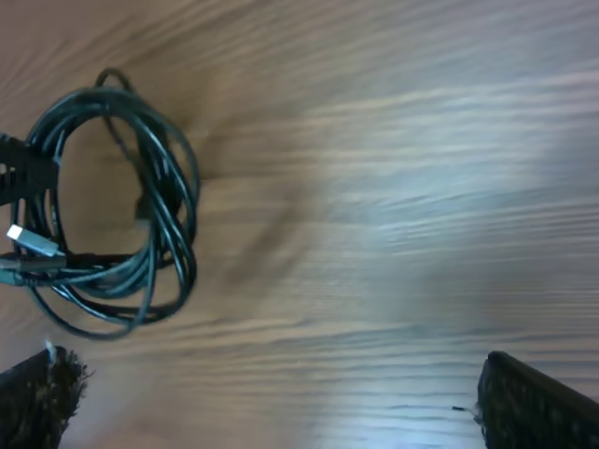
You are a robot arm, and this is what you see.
**Question:** Guess how far the point at (548, 314) is from the lens. Use m. A rough figure will do. Just the number.
**Answer:** 0.26

**Question:** Find the depth of the point at (397, 28). Use m. A rough figure will do. Just the number.
**Answer:** 0.29

**Question:** How far apart are the point at (76, 62) and the point at (548, 314) in real space, point to point, in m? A rough figure will do. Just the number.
**Answer:** 0.47

**Question:** For this image, determine the depth of the point at (476, 197). Use m. A rough figure will do. Just the number.
**Answer:** 0.27

**Question:** Roughly how far is the point at (202, 357) from the point at (501, 126) in the actual scene, in m? A rough figure will do. Just the number.
**Answer:** 0.30

**Question:** Report the depth value at the point at (76, 62). Use m. A rough figure will do. Just the number.
**Answer:** 0.40

